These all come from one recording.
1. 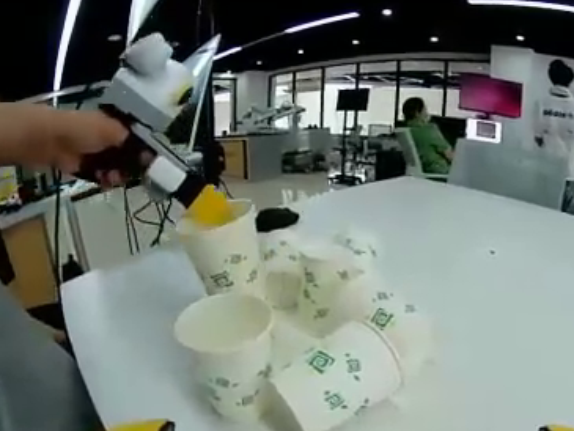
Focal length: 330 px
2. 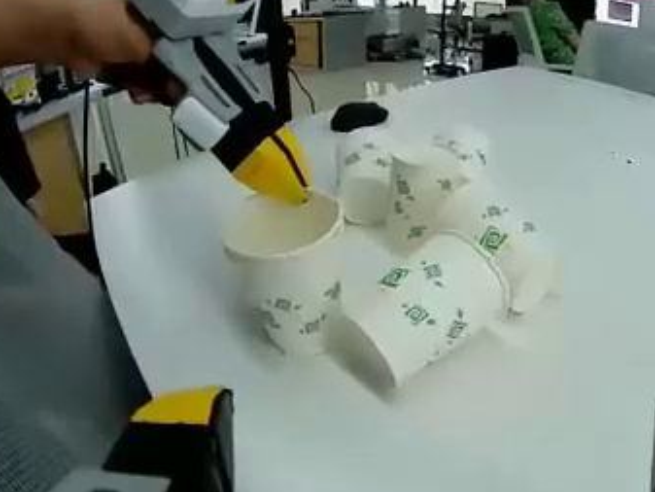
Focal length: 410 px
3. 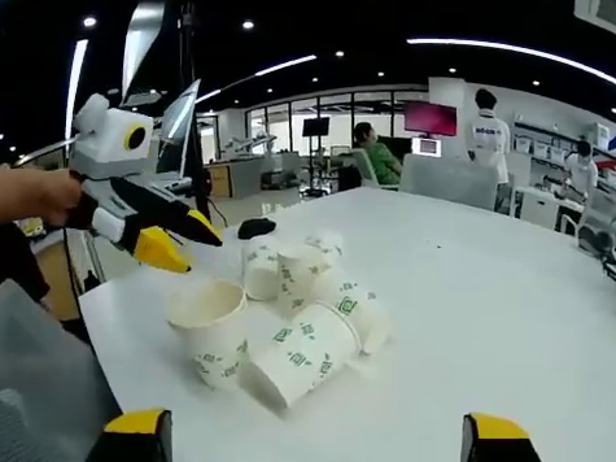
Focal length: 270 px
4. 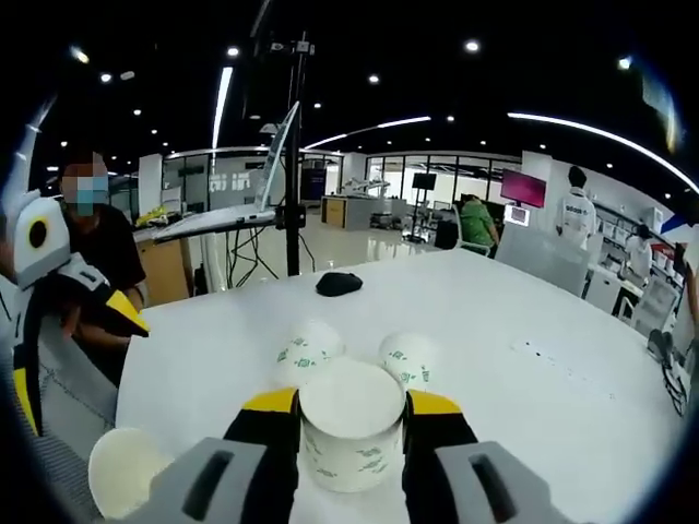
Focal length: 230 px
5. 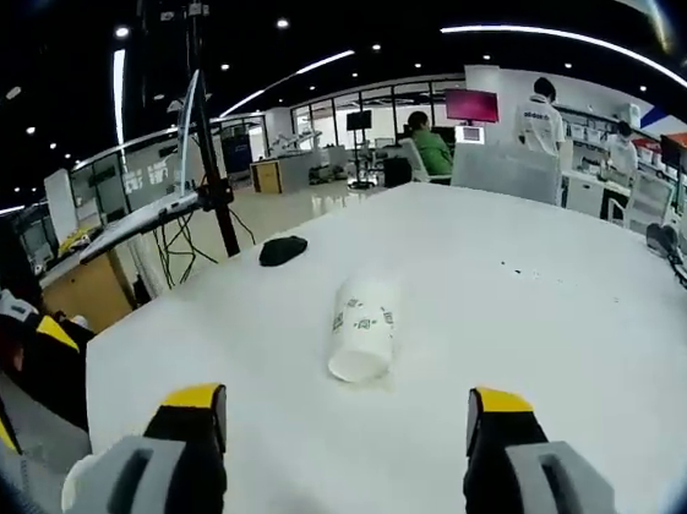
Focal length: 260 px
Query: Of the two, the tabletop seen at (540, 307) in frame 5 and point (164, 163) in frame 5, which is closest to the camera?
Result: The tabletop seen at (540, 307) in frame 5 is the nearer one.
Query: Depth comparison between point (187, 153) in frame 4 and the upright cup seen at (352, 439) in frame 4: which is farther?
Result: The more distant is point (187, 153) in frame 4.
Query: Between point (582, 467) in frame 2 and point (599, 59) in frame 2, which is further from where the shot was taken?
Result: Point (599, 59) in frame 2 is the farther one.
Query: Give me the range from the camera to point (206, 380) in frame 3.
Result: It's about 22.2 centimeters away.
